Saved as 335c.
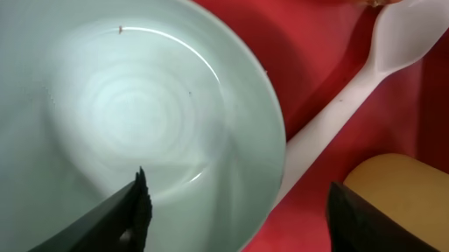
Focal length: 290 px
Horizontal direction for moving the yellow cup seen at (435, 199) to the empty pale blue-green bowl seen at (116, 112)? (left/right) left
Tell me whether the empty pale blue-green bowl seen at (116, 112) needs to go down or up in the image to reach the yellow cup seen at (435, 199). down
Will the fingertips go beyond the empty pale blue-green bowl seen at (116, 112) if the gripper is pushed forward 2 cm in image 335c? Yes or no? no
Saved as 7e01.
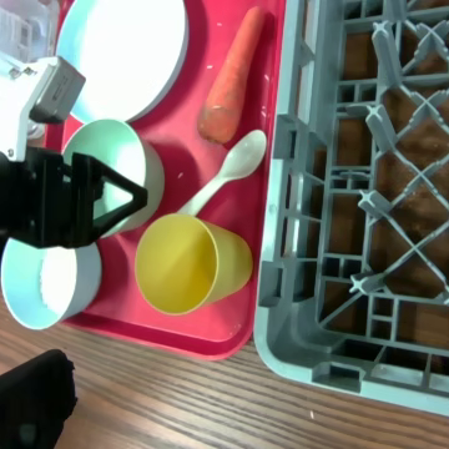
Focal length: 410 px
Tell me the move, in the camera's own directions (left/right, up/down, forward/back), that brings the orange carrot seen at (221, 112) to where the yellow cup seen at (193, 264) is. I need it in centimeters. left by 2 cm, down by 13 cm and forward by 0 cm
